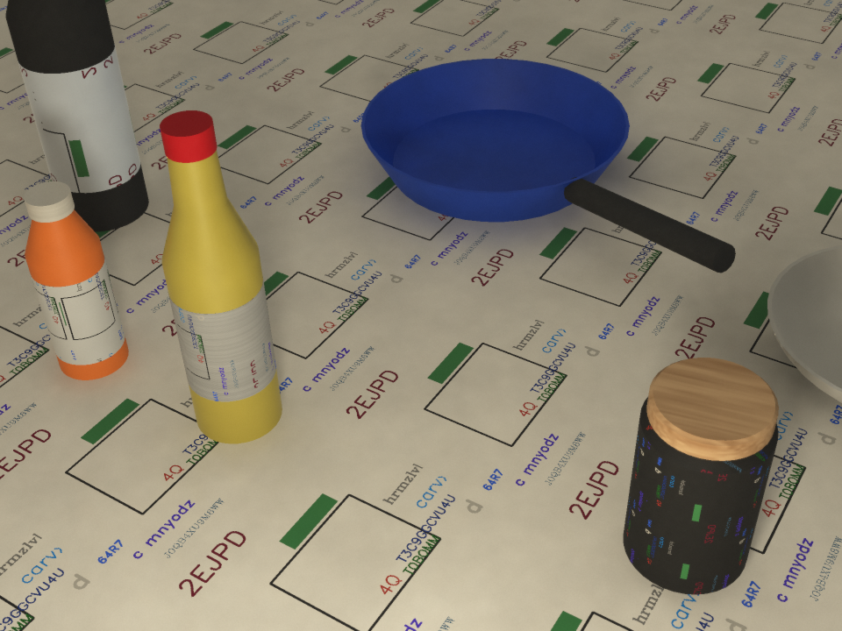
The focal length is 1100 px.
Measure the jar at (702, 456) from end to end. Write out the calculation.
True size ≈ 14.0 cm
Edge pixels: (676, 592), (722, 359)
Apparent size = √((722 − 676)² + (592 − 359)²) = 237 px
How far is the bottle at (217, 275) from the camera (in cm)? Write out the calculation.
True size ≈ 5.7 cm
Edge pixels: (167, 284), (260, 269)
Apparent size = √((260 − 167)² + (284 − 269)²) = 94 px
Distance from the camera = focal length × true size / apparent size = 1100 × 5.7 / 94 = 66.7 cm
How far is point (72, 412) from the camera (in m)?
0.78
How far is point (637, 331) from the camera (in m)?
0.83
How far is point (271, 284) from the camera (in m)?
0.89
